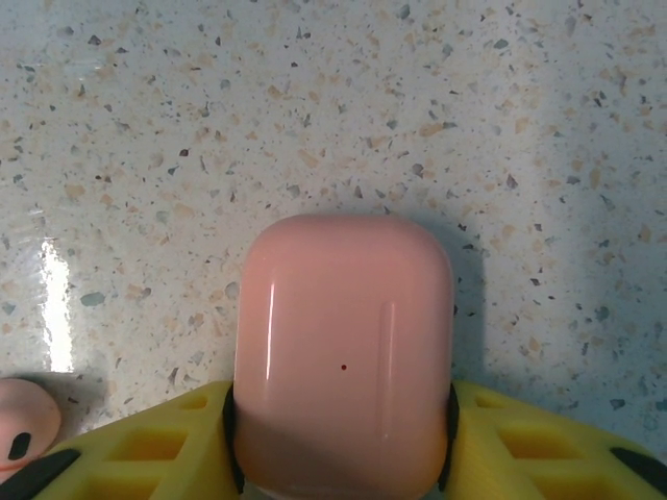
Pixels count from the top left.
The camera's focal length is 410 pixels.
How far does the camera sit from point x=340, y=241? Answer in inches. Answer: Close to 3.1 in.
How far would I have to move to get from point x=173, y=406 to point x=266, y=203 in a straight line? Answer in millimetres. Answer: The distance is about 49 mm.
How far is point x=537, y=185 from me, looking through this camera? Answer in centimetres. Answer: Roughly 10.2 cm from the viewpoint.
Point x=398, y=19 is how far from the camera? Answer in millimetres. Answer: 104 mm or so.
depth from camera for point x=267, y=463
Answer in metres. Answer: I'd estimate 0.076 m.
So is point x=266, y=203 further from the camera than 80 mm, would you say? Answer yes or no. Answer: yes
